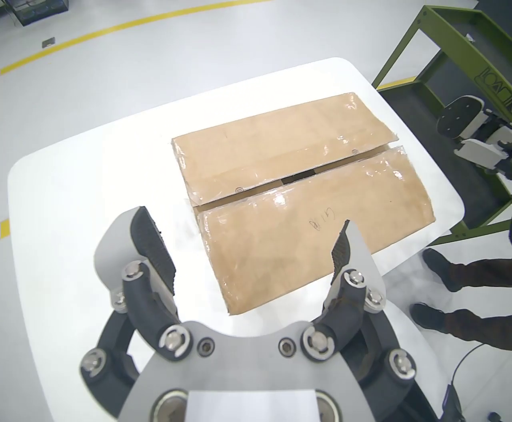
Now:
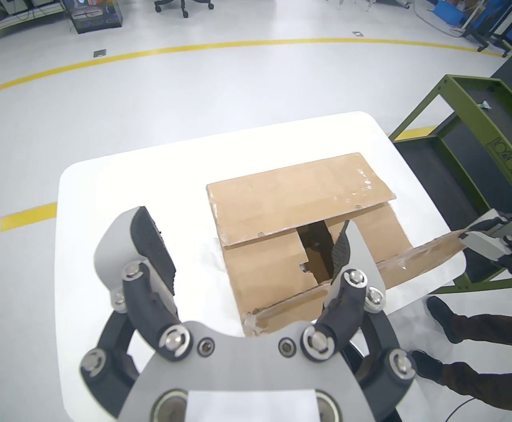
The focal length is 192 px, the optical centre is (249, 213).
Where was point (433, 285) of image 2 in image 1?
[430, 238]
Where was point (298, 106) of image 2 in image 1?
[272, 70]
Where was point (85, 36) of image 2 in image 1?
[31, 27]
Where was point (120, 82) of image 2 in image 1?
[73, 69]
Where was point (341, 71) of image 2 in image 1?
[313, 27]
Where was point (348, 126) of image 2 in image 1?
[325, 74]
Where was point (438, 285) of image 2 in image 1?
[435, 237]
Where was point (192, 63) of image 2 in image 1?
[149, 37]
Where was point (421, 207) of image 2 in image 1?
[412, 154]
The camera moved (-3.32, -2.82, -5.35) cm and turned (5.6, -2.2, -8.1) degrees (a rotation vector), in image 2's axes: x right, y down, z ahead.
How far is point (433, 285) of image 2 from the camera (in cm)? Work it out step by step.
Match in image 1: (430, 238)
Lens distortion: too large to triangulate
Estimated depth ~ 44.5 cm
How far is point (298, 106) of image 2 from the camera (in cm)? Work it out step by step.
Match in image 1: (272, 70)
Lens distortion: small
Corrected for the turn = (272, 70) rotated by (-5.6, 2.2, 8.1) degrees = (295, 101)
Parallax in y = 101 - 106 = -5 px, too small to triangulate
Estimated depth ~ 159.5 cm
